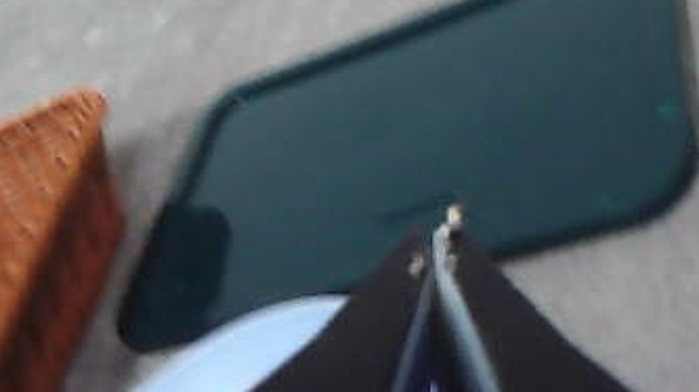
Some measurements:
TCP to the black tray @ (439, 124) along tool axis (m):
0.257
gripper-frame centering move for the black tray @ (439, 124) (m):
right: 0.002 / down: 0.093
